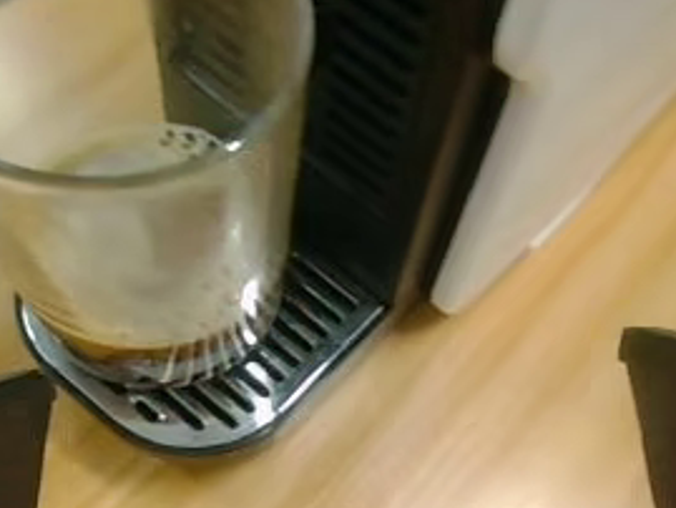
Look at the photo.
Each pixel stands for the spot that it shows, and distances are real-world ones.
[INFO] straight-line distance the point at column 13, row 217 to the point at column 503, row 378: 0.151 metres.
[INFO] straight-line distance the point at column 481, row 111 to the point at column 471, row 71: 0.018 metres.
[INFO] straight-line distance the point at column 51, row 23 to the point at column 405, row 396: 0.130 metres.
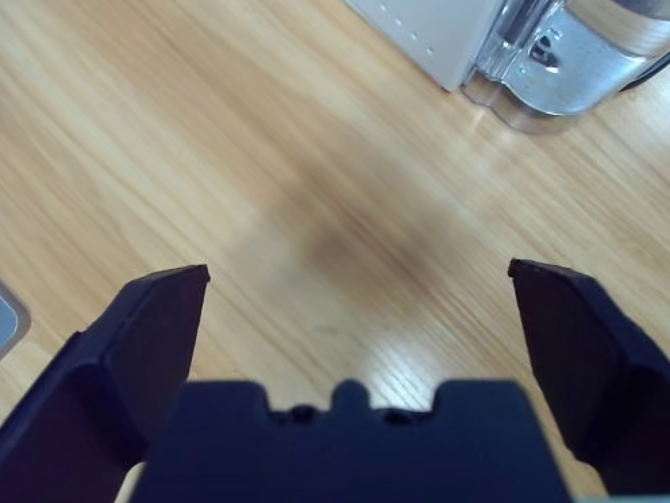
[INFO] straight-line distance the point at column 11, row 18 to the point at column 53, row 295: 0.179 metres.
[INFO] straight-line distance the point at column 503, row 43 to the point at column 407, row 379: 0.178 metres.
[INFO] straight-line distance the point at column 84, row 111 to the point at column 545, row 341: 0.277 metres.
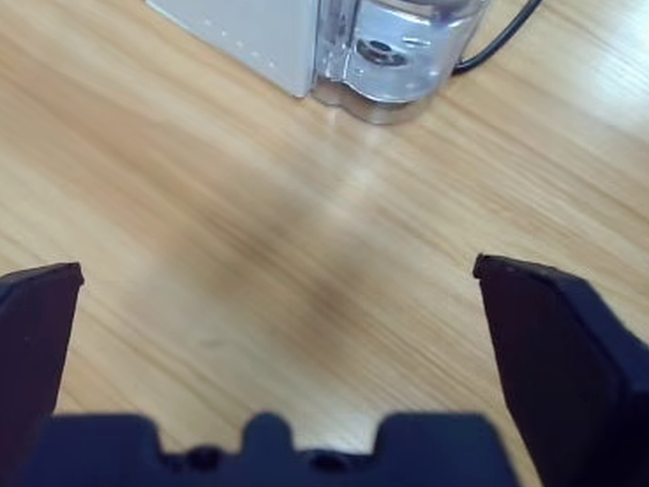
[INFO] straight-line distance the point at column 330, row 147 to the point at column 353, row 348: 0.121 metres.
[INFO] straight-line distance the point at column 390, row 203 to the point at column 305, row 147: 0.061 metres.
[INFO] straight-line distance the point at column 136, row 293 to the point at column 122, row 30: 0.172 metres.
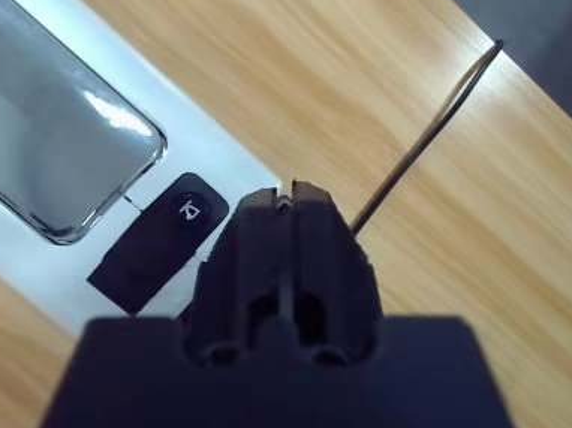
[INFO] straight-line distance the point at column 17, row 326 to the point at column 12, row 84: 0.244 metres.
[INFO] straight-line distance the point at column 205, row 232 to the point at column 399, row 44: 0.347 metres.
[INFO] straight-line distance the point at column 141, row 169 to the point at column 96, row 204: 0.018 metres.
